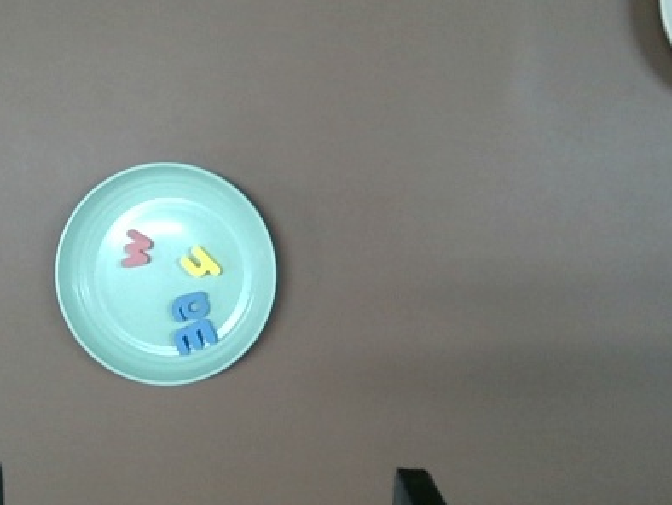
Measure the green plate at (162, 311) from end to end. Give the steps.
Actual size ≈ 19.8 cm
Edge pixels: (165, 164), (165, 384)
Apparent size = 384 - 164 = 220 px
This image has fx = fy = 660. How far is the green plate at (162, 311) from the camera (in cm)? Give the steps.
Distance from the camera = focal length × actual size / apparent size = 660 × 19.8 / 220 = 59.4 cm
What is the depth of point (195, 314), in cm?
60.9
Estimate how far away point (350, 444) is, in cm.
61.4
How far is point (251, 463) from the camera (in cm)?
61.9
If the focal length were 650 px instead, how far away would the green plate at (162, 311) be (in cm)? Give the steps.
Distance from the camera = focal length × actual size / apparent size = 650 × 19.8 / 220 = 58.5 cm
